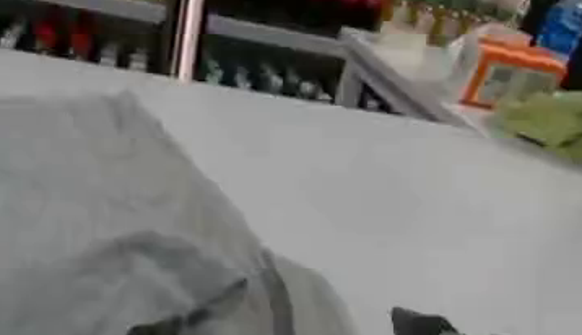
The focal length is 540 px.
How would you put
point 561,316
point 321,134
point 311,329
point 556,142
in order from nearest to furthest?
point 311,329 → point 561,316 → point 321,134 → point 556,142

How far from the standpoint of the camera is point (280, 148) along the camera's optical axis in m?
0.477

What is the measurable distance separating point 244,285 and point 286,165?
17.8 cm

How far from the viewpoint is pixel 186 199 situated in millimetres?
356

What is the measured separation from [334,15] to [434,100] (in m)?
0.647

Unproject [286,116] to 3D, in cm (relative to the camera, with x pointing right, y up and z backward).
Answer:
(-0.5, 5.2, -56.0)

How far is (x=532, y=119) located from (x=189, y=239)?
56.9cm

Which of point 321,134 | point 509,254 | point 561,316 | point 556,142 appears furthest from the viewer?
point 556,142

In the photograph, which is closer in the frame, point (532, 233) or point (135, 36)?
point (532, 233)

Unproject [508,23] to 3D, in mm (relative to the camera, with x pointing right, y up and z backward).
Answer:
(590, 388, -1512)

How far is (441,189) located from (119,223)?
296 millimetres

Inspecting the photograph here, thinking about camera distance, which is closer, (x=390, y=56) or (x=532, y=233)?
(x=532, y=233)

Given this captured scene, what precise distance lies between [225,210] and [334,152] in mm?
173

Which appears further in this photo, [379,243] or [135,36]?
[135,36]

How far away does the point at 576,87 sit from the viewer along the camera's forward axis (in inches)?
48.90

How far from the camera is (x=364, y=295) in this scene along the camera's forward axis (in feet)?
1.012

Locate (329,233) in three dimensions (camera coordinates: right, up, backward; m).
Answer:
(0.026, -0.045, -0.364)

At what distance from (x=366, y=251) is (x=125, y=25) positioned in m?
1.257

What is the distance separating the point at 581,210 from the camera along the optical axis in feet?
1.746

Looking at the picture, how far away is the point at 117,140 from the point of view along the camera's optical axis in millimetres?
410

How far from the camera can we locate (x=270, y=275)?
302 mm

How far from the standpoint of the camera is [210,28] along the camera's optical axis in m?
1.292

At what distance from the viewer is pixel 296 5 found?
1368mm
